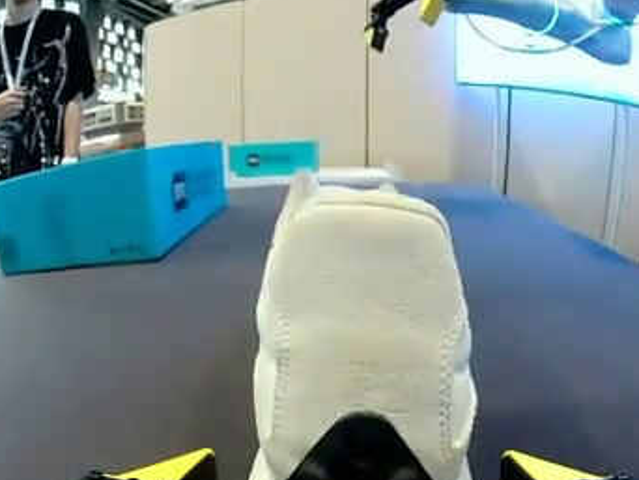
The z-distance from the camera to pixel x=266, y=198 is 0.87 metres.
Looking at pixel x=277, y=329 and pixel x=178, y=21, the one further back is pixel x=178, y=21.
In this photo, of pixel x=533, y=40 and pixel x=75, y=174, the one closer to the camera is pixel x=75, y=174.
